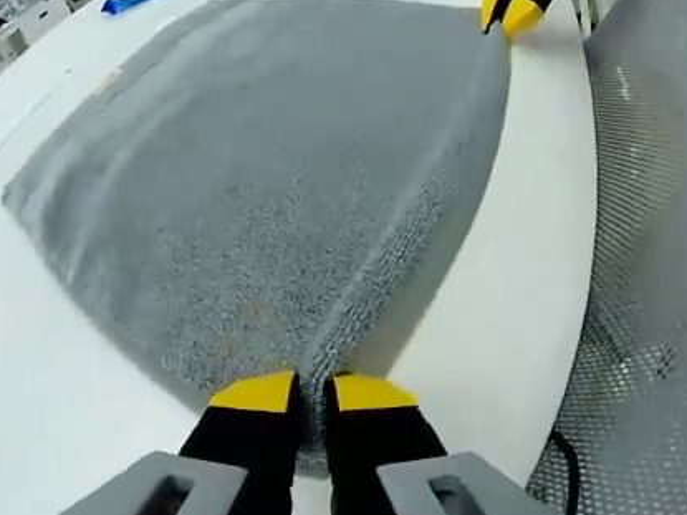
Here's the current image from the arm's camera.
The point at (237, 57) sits 0.241 m from the camera.
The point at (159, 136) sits 0.202 m from the camera.
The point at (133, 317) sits 0.141 m from the camera.
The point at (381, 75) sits 0.207 m from the camera.
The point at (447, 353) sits 0.127 m from the camera.
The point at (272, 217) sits 0.160 m from the camera.
